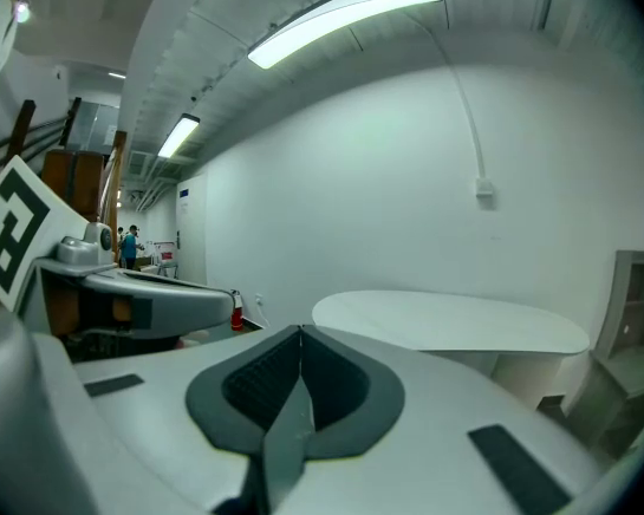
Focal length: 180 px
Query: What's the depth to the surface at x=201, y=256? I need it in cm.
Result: I'd say 235.9 centimetres.
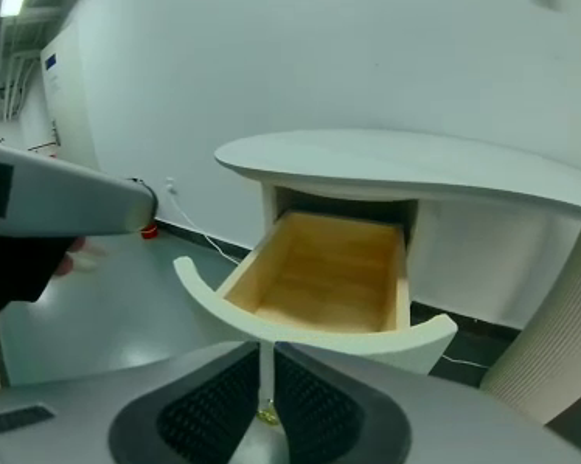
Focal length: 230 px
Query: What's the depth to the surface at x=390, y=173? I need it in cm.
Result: I'd say 26.1 centimetres.
